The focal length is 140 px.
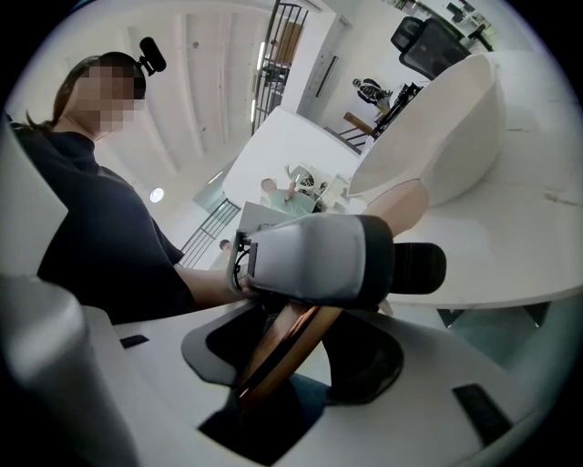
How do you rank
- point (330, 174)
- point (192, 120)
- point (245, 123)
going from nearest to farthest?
point (330, 174) < point (192, 120) < point (245, 123)

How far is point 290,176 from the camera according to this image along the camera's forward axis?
2.543 metres

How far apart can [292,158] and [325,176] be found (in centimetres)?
64.3

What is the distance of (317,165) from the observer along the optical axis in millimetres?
2050

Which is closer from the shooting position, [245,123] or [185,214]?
[185,214]

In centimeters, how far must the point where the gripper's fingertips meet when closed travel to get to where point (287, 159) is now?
254.8

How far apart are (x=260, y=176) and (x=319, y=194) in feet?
5.590

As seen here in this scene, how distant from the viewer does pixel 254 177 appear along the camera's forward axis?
3153 mm

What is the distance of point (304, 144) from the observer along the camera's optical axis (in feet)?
6.110

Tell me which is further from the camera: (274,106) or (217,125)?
(217,125)

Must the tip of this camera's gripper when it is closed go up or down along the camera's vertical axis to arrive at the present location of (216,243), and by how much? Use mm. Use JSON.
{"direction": "down", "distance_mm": 251}

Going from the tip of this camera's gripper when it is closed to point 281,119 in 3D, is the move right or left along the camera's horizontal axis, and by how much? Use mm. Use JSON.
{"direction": "left", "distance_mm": 145}

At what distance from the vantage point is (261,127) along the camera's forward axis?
1.927 meters

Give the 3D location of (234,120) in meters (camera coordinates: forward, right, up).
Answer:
(5.261, -2.791, 5.499)

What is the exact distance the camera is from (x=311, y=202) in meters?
2.037

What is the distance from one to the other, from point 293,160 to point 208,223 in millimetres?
4191

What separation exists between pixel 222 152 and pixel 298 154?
19.427 ft

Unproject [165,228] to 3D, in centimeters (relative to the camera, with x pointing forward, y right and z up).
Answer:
(408.0, -475.6, 22.5)

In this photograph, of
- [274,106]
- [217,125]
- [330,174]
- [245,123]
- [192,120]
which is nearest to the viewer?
[330,174]

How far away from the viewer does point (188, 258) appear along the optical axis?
4.080 meters

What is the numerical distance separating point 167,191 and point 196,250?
2956mm

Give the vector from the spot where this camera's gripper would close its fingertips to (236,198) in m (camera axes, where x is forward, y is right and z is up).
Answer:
(4.539, -1.993, 1.344)

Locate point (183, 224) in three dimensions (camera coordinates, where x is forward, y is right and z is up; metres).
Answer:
(4.405, -4.102, 0.364)

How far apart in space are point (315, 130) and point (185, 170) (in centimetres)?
632.8

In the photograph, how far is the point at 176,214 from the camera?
14.427 ft

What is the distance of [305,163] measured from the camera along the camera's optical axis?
213.9 cm

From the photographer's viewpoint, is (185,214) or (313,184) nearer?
(313,184)
